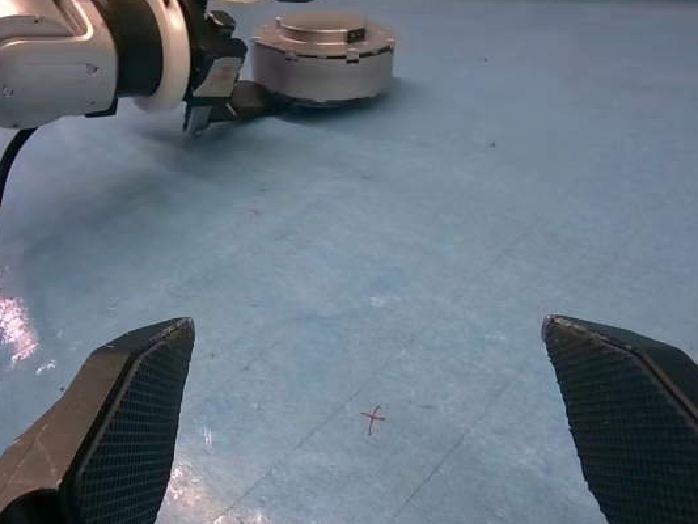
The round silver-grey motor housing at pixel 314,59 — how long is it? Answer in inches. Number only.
3.7

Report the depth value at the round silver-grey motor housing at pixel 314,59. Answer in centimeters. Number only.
32.2

